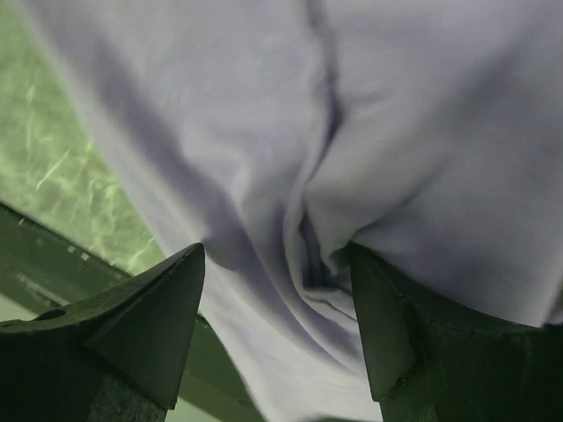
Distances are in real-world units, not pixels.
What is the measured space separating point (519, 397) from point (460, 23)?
90mm

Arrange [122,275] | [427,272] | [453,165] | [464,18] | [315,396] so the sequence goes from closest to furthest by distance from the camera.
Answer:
[464,18]
[453,165]
[427,272]
[315,396]
[122,275]

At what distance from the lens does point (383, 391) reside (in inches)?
3.81

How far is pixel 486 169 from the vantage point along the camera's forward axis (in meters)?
0.110

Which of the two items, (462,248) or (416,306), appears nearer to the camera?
(416,306)

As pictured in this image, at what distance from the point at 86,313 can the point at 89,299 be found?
0.050 ft

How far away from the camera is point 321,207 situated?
136 millimetres

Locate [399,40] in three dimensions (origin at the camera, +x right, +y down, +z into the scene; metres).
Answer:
(0.035, -0.051, 0.102)

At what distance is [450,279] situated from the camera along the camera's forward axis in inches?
5.22

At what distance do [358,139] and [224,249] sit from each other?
0.273ft

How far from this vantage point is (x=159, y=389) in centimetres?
9.9

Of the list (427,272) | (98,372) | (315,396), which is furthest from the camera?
(315,396)

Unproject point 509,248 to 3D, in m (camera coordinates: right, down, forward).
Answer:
(0.078, 0.013, 0.117)

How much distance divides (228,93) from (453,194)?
0.091 metres

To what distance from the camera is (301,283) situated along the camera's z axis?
6.12 inches

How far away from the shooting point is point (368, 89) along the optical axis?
0.374ft

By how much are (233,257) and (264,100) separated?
0.075 meters

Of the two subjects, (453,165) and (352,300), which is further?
(352,300)

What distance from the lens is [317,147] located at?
0.129m

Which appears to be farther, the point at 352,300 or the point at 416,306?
the point at 352,300

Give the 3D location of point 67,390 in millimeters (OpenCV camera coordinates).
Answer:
(-38, 32, 62)

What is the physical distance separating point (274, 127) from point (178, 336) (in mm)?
82

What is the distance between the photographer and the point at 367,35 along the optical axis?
0.105 meters
